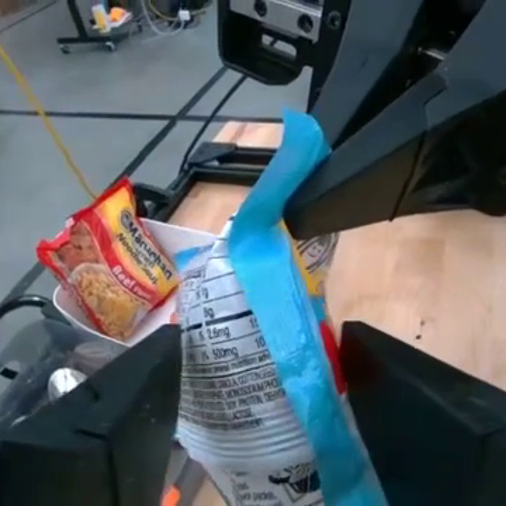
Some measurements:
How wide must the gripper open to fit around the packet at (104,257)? 10.1 cm
